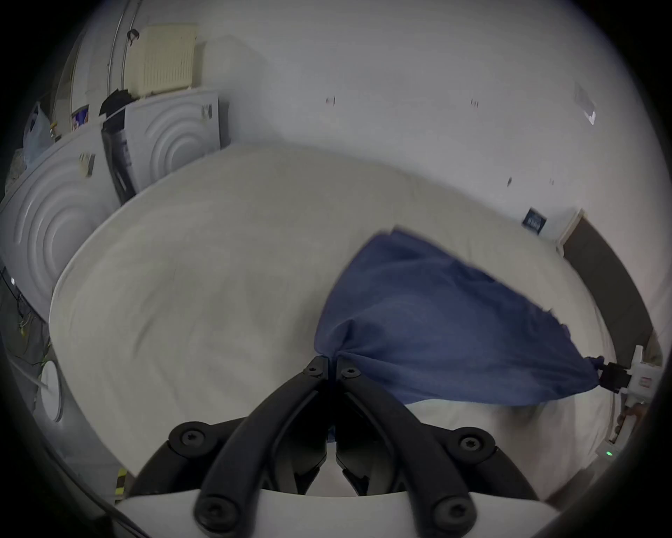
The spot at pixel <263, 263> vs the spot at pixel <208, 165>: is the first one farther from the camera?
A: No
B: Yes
A
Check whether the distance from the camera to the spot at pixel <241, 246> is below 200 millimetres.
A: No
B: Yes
A
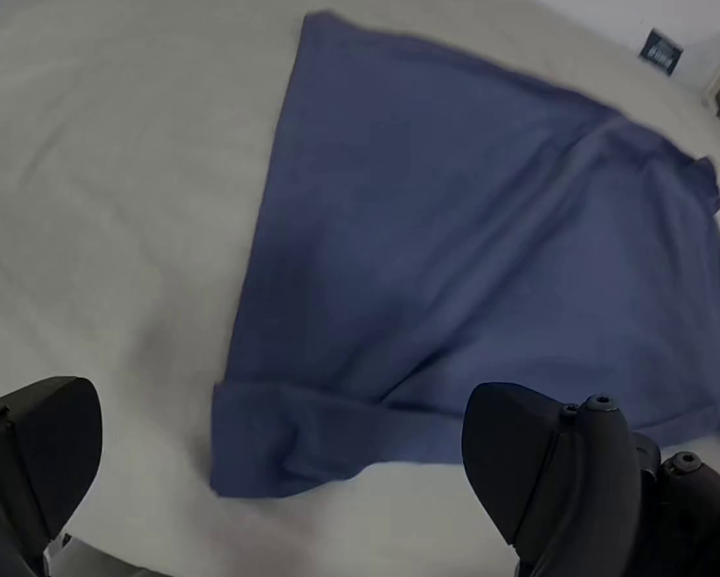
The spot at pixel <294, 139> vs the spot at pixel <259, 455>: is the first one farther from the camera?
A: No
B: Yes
B
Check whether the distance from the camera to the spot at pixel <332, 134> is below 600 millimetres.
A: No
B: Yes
B
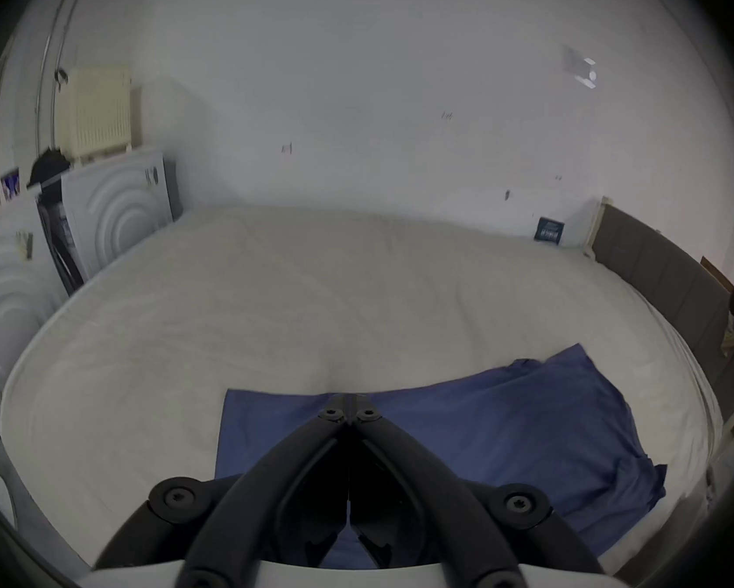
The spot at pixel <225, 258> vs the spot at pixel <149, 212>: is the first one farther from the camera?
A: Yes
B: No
B
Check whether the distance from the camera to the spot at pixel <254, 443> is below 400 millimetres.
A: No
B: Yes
B
